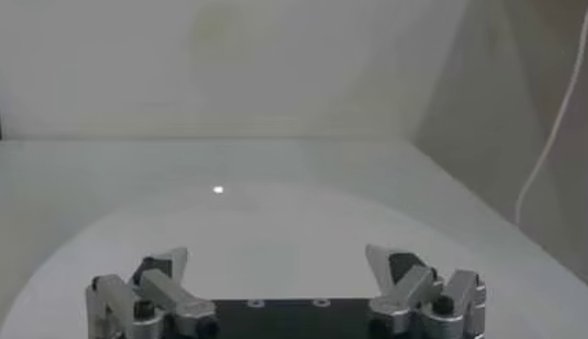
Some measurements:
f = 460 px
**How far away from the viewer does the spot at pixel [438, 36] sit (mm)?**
Depth: 623 millimetres.

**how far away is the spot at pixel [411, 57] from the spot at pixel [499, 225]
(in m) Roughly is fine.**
Around 0.27 metres.

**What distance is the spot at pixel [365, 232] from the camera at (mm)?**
Looks like 398 millimetres.

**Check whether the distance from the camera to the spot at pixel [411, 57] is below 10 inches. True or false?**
False

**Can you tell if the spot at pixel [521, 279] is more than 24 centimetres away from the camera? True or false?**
True

